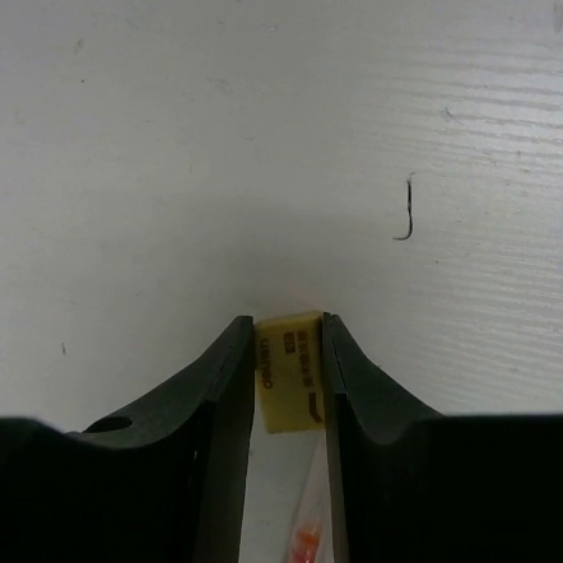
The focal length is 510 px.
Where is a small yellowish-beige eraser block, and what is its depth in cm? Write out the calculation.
Position in the image: (291, 382)
Opposite edges: (288, 315), (291, 430)
Size in pixels = √((291 − 288)² + (430 − 315)²) = 115 px
Real size ≈ 3.3 cm
Depth = focal length × real size / size in pixels = 510 × 3.3 / 115 = 14.6 cm
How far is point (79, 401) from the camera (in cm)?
17.5
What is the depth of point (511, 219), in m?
0.142
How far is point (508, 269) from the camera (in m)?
0.144
